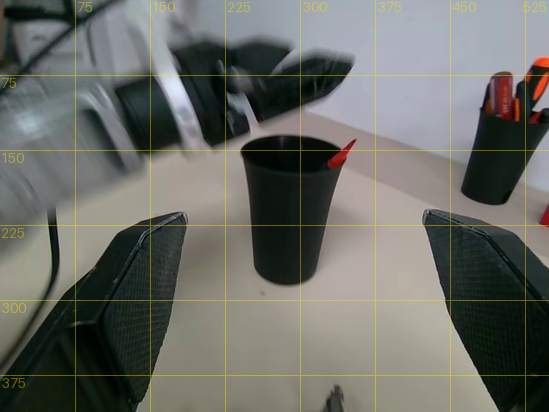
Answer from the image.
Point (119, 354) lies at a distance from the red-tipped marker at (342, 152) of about 222 millimeters.
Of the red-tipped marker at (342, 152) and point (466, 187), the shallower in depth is the red-tipped marker at (342, 152).
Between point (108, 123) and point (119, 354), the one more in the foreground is point (119, 354).
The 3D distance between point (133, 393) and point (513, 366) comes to 74 millimeters.
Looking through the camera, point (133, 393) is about 66 millimeters away.
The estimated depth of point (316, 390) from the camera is 207 millimeters.
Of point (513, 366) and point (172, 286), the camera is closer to point (513, 366).
